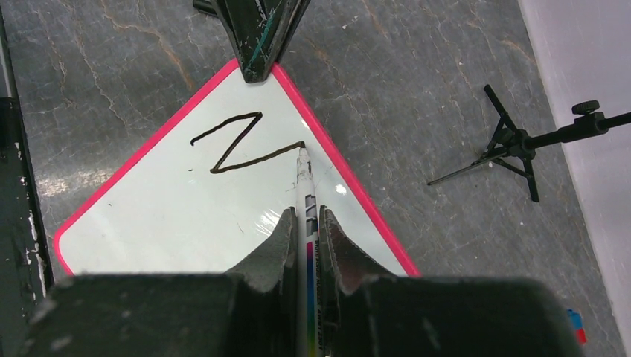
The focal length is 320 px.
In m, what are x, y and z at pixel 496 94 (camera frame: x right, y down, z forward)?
(0.280, -0.130, 0.490)

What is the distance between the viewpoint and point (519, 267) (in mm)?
460

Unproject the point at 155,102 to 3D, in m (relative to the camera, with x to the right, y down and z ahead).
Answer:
(-0.176, -0.086, 0.357)

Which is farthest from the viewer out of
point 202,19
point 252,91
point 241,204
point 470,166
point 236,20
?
point 470,166

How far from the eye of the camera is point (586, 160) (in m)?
0.508

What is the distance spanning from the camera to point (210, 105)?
20.3 cm

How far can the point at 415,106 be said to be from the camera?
1.469 ft

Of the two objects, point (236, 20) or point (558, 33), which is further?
point (558, 33)

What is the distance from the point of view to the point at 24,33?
0.332m

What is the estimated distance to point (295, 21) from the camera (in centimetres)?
17.7

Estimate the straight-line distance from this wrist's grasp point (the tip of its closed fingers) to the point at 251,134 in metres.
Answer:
0.077

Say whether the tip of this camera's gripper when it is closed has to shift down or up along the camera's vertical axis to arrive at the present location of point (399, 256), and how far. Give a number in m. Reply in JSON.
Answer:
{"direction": "down", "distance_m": 0.029}

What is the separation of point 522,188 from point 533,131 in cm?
9.7

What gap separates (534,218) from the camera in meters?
0.478

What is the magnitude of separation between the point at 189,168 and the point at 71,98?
218mm

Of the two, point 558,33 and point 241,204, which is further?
point 558,33

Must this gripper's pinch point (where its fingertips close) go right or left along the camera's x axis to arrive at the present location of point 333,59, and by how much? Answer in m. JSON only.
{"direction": "right", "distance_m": 0.028}

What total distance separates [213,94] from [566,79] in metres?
0.570

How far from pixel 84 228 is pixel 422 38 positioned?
0.472 m

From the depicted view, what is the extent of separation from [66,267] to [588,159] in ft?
2.306

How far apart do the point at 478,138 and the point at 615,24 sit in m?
0.232

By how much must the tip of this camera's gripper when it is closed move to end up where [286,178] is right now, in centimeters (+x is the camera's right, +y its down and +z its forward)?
(-1.6, -1.7, 5.2)

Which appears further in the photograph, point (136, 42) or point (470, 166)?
point (470, 166)

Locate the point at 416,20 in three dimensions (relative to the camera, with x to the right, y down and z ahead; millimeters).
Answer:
(150, -233, 468)

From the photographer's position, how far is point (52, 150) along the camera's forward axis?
1.066 ft

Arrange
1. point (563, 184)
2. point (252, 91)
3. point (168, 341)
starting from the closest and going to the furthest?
point (168, 341) → point (252, 91) → point (563, 184)

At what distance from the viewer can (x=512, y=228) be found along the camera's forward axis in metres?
0.465
